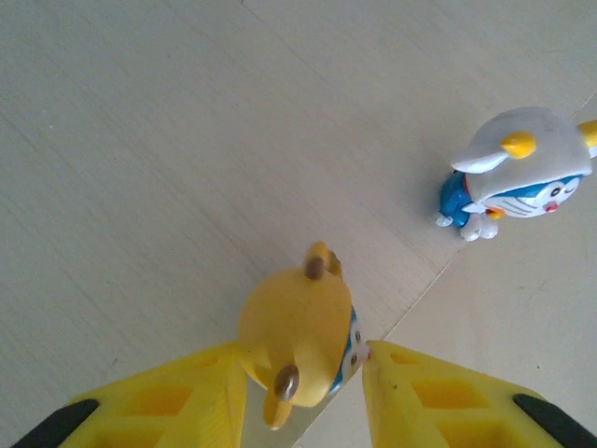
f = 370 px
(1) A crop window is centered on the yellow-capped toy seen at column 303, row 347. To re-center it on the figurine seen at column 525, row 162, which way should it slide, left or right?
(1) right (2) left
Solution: 1
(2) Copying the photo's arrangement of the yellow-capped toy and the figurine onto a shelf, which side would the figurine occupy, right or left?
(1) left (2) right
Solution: 2
